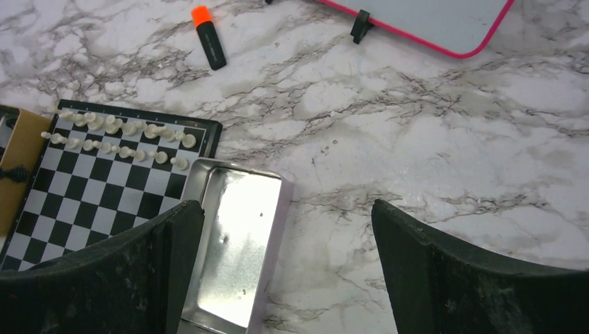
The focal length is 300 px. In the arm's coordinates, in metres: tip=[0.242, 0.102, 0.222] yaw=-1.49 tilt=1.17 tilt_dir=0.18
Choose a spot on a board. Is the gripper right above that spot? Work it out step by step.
Board: pixel (96, 193)
Where the gripper would land: (333, 235)
Error right in the image ≈ -0.317 m
Error up in the image ≈ 0.061 m
Image right, in the arm's axes = (cos(yaw), sin(yaw)) = (cos(-1.49), sin(-1.49)) = (0.081, -0.997)
Image up, in the arm's axes = (-sin(yaw), cos(yaw)) = (0.997, 0.081)
Move = error right × image right + error up × image up = -0.317 × (0.081, -0.997) + 0.061 × (0.997, 0.081) = (0.035, 0.321) m
New position = tip + move = (0.242, 0.102) + (0.035, 0.321) = (0.277, 0.423) m
Distance to move = √(0.035² + 0.321²) = 0.323 m
Lined up (within 0.02 m)? 0.323 ≥ 0.02, so no
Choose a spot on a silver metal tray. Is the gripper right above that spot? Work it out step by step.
Silver metal tray: pixel (242, 194)
Where the gripper would land: (333, 235)
Error right in the image ≈ -0.111 m
Error up in the image ≈ 0.052 m
Image right, in the arm's axes = (cos(yaw), sin(yaw)) = (cos(-1.49), sin(-1.49)) = (0.081, -0.997)
Image up, in the arm's axes = (-sin(yaw), cos(yaw)) = (0.997, 0.081)
Move = error right × image right + error up × image up = -0.111 × (0.081, -0.997) + 0.052 × (0.997, 0.081) = (0.043, 0.115) m
New position = tip + move = (0.242, 0.102) + (0.043, 0.115) = (0.285, 0.217) m
Distance to move = √(0.043² + 0.115²) = 0.123 m
Lined up (within 0.02 m)? 0.123 ≥ 0.02, so no
